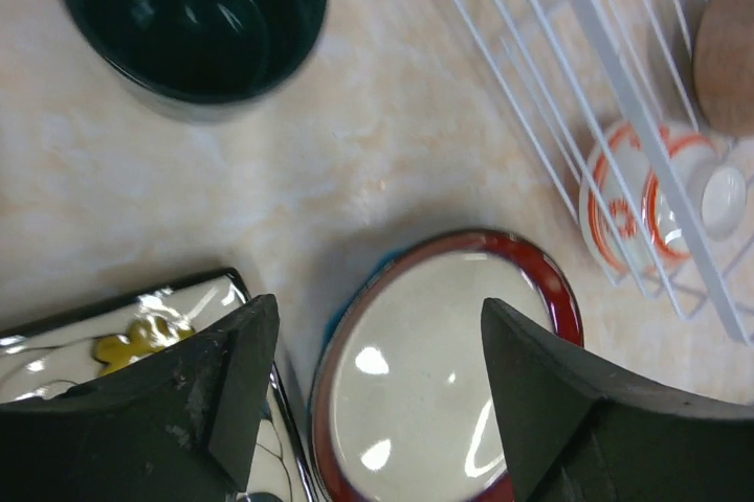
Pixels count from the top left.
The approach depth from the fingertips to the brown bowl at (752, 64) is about 0.21 m.
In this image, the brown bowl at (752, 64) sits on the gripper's right.
